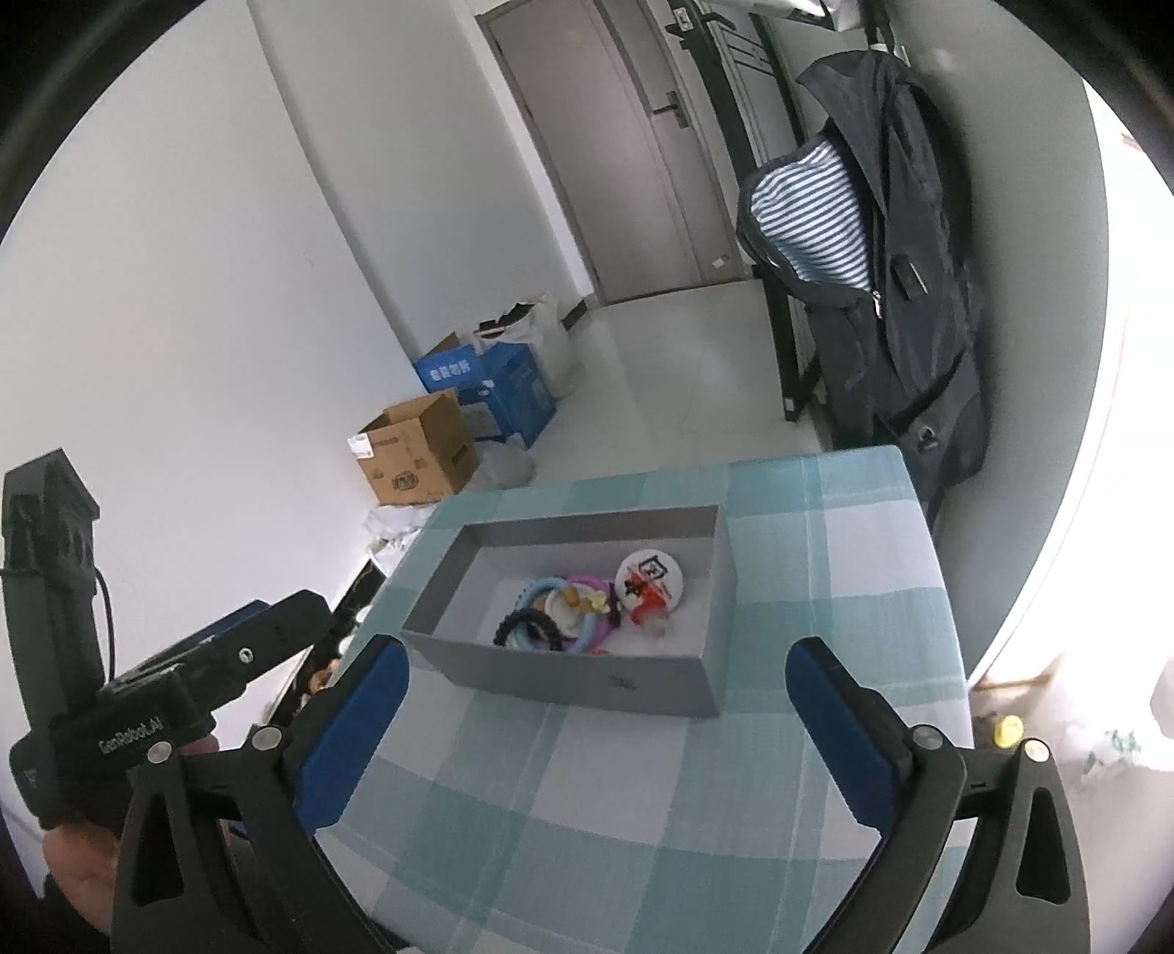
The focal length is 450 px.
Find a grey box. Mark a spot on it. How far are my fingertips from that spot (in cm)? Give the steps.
Where the fingertips would meet: at (604, 633), depth ~ 12.9 cm
Grey box: at (491, 561), depth ~ 32.4 cm
Forward = object depth - fingertip depth = 32.4 - 12.9 = 19.5 cm
Right of the fingertips ~ -8.1 cm
Down from the fingertips ~ 0.3 cm
Straight-line distance = sqrt(forward**2 + right**2 + down**2) = sqrt(19.5**2 + (-8.1)**2 + 0.3**2) = 21.1 cm
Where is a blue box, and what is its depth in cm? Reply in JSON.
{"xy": [503, 395], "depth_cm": 127.7}
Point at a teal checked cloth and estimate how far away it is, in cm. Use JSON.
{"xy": [499, 823], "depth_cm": 19.4}
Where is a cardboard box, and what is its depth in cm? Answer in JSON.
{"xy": [417, 455], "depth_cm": 98.7}
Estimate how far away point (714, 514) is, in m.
0.24
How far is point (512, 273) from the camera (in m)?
1.78
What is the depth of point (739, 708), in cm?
20.6
